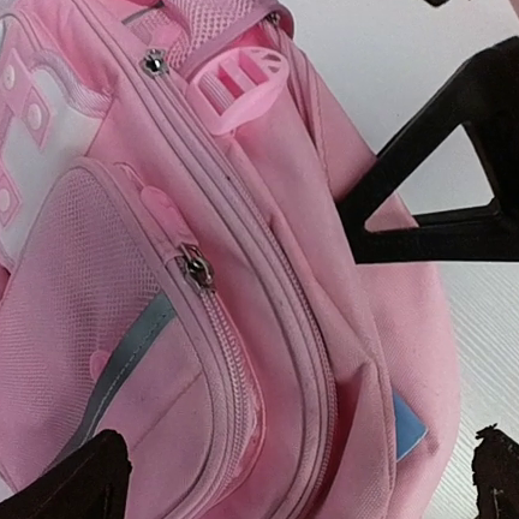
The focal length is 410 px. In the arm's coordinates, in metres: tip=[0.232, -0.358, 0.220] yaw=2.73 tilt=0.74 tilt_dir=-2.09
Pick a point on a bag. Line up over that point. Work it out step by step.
Bag: pixel (145, 274)
Going straight down, the gripper lands at: (298, 437)
Gap right in the image ~ -0.054 m
Gap up in the image ~ 0.054 m
Image right, in the arm's axes = (cos(yaw), sin(yaw)) = (cos(2.73), sin(2.73)) = (-0.916, 0.400)
Image up, in the arm's axes = (-sin(yaw), cos(yaw)) = (-0.400, -0.916)
Move = gap right * image right + gap up * image up = -0.054 * (-0.916, 0.400) + 0.054 * (-0.400, -0.916) = (0.028, -0.071) m
Target = tip + move = (0.232, -0.358) + (0.028, -0.071) = (0.260, -0.429) m
Distance to move = sqrt(0.028**2 + (-0.071)**2) = 0.076 m
Lined up before the move (within 0.02 m)? 0.076 >= 0.02, so no
